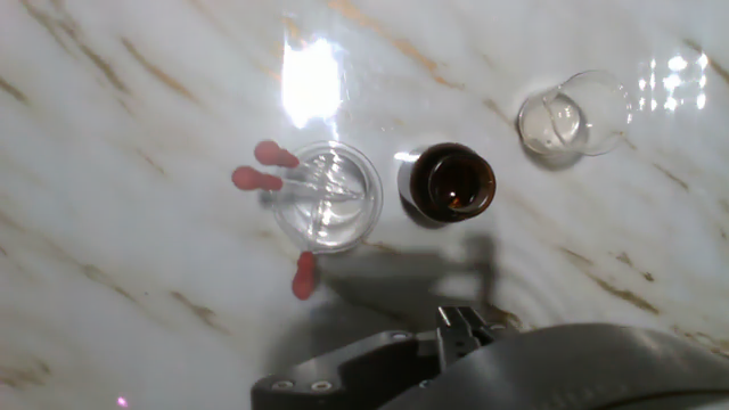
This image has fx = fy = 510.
Nearer to camera: the spot at pixel column 55, row 390, or the amber bottle? It may not be in the frame, in which case answer None.
Answer: the amber bottle
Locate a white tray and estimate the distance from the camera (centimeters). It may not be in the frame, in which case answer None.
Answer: None
